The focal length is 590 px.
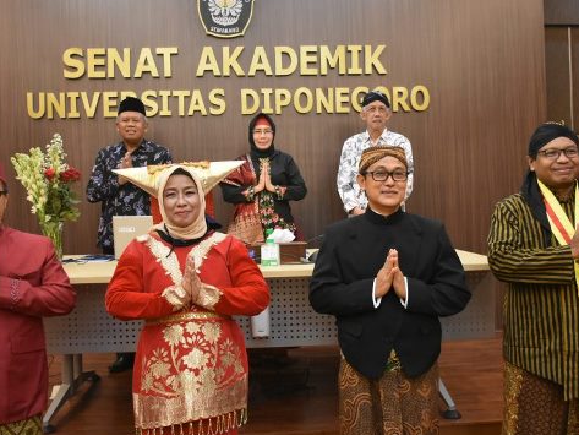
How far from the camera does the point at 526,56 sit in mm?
5051

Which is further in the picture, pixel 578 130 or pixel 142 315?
pixel 578 130

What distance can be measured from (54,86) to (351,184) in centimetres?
253

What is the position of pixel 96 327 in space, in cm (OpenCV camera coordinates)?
(-93, 53, 283)

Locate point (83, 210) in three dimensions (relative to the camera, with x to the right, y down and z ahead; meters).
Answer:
(-1.68, -0.06, 4.78)

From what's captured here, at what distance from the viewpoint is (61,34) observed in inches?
185

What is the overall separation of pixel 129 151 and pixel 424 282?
2.50 meters

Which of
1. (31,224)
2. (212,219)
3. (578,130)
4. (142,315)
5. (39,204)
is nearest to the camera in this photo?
(142,315)

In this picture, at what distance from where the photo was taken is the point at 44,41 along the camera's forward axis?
184 inches

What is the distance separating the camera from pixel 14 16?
4.63 meters

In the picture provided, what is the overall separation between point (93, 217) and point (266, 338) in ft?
8.23

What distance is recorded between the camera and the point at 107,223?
3855 mm

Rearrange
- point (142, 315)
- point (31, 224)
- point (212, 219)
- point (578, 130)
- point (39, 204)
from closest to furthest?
1. point (142, 315)
2. point (212, 219)
3. point (39, 204)
4. point (31, 224)
5. point (578, 130)

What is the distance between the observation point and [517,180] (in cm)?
508

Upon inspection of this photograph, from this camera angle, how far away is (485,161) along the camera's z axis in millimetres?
5048

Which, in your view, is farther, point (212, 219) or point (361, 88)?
point (361, 88)

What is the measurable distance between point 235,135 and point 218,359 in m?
3.23

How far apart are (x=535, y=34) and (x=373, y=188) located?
3.80 m

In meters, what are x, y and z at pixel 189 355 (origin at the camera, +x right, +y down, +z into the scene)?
(-0.32, 0.44, 1.86)

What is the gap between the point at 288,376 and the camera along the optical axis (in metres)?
3.68

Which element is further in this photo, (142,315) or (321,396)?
(321,396)

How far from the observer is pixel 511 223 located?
220 centimetres

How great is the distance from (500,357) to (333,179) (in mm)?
1891
